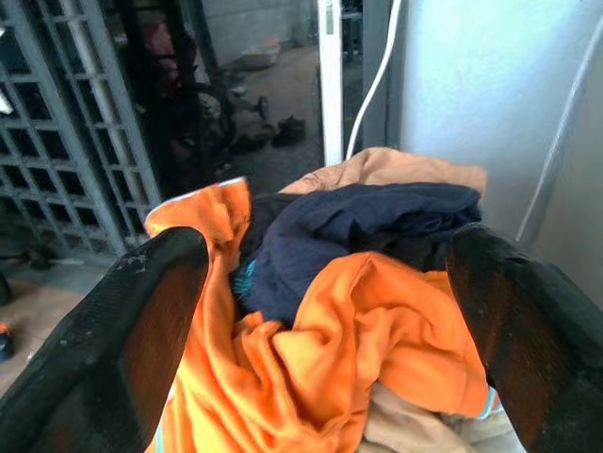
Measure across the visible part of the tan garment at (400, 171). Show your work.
True size ~ 20.1 cm
Edge pixels: (317, 170), (484, 172)
Apparent size = sqrt((484 - 317)**2 + (172 - 170)**2) = 167 px
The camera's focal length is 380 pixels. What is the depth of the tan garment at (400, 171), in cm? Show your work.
Depth = focal length * true size / apparent size = 380 * 20.1 / 167 = 45.7 cm
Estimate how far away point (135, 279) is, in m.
0.069
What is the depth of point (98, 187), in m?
1.062
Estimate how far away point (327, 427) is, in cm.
20.9
